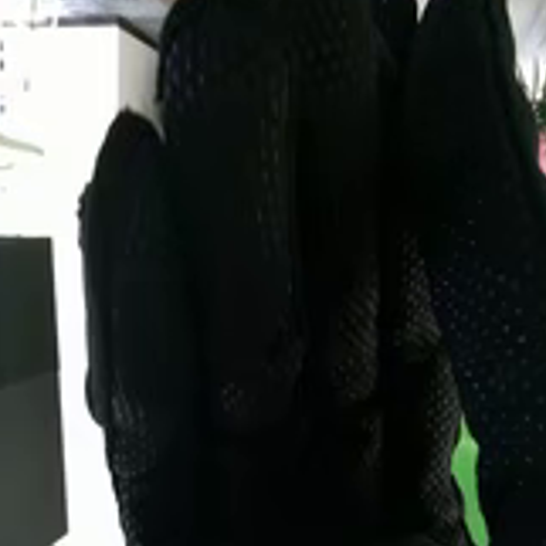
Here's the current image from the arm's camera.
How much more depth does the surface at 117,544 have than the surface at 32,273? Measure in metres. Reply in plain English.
That's about 1.86m.

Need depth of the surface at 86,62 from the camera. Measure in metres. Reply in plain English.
The surface at 86,62 sits about 2.59m away.

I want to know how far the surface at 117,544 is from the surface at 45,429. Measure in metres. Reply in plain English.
Estimated: 2.13m.

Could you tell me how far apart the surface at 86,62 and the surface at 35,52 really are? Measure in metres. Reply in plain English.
I'd say 0.41m.

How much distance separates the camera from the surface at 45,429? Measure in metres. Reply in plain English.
Maybe 0.77m.

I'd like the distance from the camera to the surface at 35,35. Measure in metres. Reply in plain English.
Roughly 2.69m.

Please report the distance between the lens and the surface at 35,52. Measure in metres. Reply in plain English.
Roughly 2.70m from the viewpoint.

